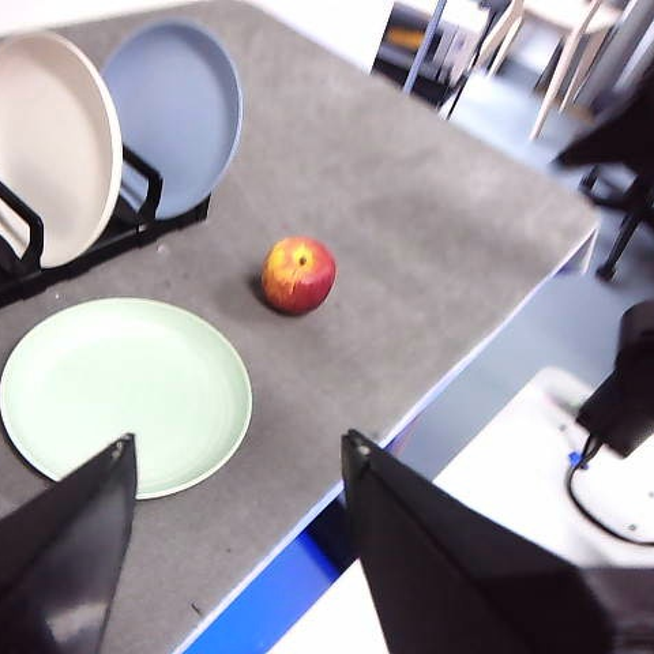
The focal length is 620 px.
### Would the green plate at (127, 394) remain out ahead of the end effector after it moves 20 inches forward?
no

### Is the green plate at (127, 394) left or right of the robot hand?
left

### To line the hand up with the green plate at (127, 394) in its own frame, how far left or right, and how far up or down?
left by 3.8 inches, down by 6.4 inches

